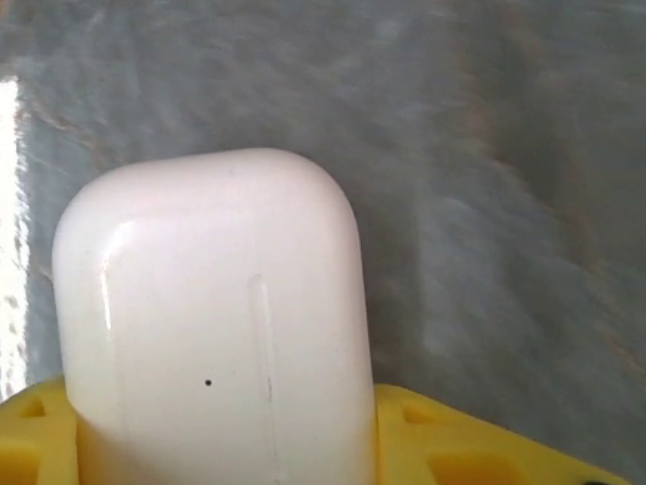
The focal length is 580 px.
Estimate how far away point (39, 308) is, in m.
0.12
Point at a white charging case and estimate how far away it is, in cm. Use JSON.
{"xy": [210, 280], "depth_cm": 7.5}
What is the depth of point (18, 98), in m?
0.12
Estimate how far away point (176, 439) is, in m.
0.07
